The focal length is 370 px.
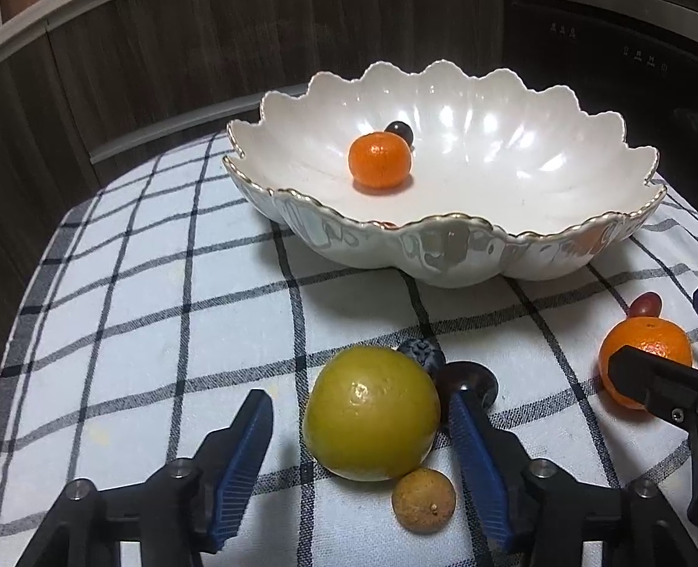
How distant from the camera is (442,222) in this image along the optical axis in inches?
4.67

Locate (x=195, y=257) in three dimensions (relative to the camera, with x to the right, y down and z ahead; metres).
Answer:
(-0.100, -0.018, 0.228)

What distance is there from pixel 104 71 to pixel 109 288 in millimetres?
639

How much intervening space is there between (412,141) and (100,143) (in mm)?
712

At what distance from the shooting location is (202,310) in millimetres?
194

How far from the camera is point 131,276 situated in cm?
22.0

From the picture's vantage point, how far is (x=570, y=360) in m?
0.151

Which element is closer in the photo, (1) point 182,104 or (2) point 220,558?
(2) point 220,558

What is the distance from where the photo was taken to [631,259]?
19.3 centimetres

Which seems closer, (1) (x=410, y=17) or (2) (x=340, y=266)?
(2) (x=340, y=266)

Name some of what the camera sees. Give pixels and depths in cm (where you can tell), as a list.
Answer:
- mandarin (658, 337): 11.3 cm
- blueberry (421, 353)
- dark cherry (471, 379): 12.9 cm
- small brown fruit (424, 498): 10.0 cm
- bowl (444, 247): 13.0 cm
- yellow fruit (371, 414): 10.3 cm

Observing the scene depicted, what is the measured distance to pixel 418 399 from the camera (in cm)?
10.8

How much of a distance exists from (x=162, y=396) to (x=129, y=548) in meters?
0.075

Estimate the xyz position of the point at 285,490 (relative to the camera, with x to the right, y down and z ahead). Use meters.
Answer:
(-0.024, 0.077, 0.123)

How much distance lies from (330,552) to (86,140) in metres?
0.866

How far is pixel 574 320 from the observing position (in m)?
0.168

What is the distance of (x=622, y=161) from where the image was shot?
0.194m

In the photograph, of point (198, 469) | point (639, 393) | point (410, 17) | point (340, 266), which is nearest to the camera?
point (198, 469)
